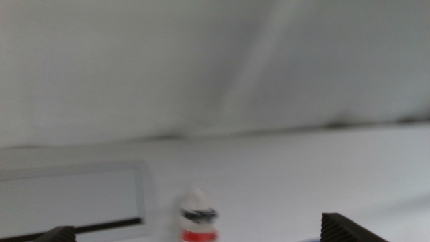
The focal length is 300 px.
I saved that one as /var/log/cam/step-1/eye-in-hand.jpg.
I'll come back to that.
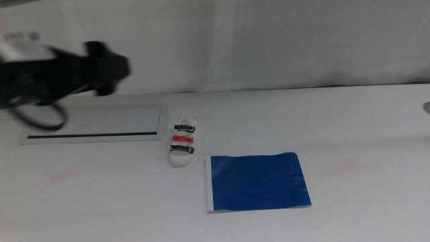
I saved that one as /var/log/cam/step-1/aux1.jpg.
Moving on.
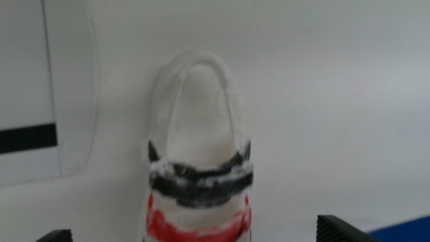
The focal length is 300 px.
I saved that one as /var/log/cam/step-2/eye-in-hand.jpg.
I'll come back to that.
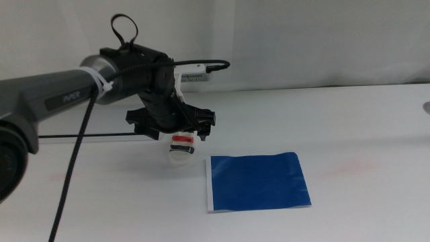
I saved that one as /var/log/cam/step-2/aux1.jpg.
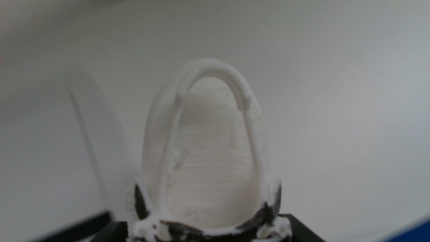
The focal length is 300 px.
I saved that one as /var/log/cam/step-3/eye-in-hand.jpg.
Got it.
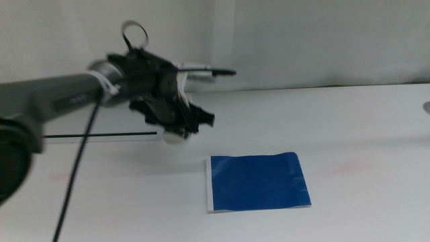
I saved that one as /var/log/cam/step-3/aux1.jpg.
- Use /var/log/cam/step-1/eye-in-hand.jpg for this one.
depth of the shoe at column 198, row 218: 398 millimeters
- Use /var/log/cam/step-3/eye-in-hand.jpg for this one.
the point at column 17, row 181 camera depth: 234 millimeters
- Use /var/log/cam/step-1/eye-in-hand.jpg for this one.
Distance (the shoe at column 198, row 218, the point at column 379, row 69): 431 millimeters
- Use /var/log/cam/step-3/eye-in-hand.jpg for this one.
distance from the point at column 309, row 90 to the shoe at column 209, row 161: 89 millimeters
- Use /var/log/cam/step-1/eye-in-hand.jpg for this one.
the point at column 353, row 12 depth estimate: 431 millimeters
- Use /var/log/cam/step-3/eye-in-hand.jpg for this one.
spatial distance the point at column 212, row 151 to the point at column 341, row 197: 95 millimeters
